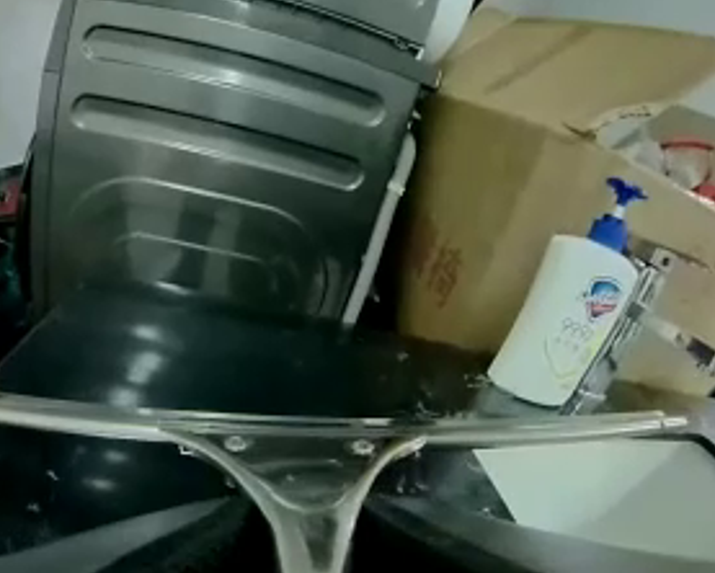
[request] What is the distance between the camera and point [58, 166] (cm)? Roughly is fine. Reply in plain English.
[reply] Maybe 45 cm.
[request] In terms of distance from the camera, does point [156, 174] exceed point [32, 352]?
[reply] Yes
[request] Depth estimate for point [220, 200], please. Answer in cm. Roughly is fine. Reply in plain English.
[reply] The depth is 54 cm.
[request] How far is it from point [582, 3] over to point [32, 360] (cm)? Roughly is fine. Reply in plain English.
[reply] 198 cm or so.
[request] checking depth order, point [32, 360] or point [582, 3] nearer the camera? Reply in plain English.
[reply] Point [32, 360], it seems.
